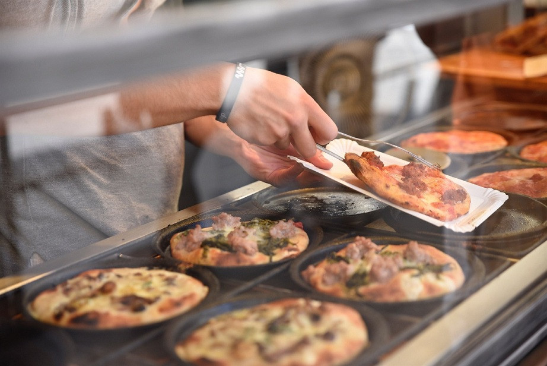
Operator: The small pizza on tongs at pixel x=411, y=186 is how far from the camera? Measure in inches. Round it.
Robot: Approx. 36 in.
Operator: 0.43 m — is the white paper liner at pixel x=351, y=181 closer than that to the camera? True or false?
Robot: False.
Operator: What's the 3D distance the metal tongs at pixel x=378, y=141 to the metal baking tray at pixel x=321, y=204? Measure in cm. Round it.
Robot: Approx. 11 cm.
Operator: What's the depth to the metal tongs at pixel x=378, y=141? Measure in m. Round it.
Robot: Approx. 1.04 m.
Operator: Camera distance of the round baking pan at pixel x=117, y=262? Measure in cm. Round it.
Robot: Approx. 84 cm.
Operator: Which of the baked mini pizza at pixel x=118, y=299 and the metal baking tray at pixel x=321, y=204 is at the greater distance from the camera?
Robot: The metal baking tray.
